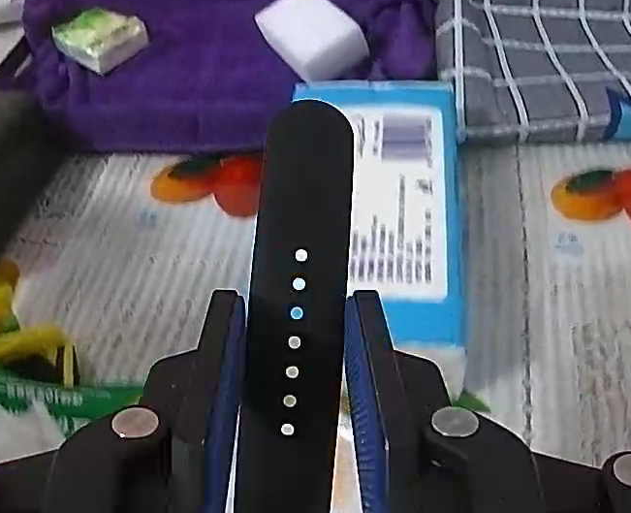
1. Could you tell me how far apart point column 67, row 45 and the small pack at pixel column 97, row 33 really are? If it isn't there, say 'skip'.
About 3.4 centimeters
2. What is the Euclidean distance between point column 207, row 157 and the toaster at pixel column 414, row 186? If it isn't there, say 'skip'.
skip
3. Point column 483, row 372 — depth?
About 27.4 centimeters
